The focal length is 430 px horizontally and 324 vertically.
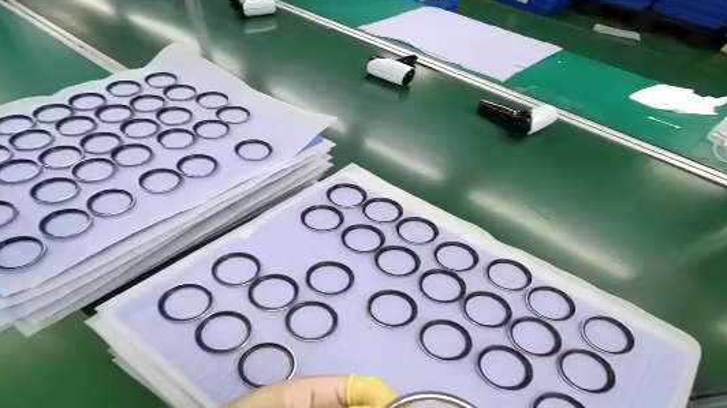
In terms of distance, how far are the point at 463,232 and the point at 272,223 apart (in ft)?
0.808

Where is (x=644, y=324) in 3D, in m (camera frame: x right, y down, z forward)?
(0.315, 0.181, 0.494)

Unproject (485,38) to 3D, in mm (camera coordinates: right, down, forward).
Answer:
(364, -663, 1342)

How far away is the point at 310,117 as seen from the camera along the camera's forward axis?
2.333 feet

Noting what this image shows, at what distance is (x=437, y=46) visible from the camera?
127.9 cm

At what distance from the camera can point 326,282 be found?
0.484 metres

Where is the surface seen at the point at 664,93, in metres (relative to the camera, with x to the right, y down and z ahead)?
(0.801, -0.392, 1.201)

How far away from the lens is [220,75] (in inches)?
31.19

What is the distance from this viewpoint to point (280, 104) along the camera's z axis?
739 mm

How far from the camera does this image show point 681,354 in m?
0.474

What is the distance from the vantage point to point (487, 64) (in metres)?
1.201

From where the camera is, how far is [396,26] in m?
1.396

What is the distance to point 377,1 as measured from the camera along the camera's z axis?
1613 millimetres
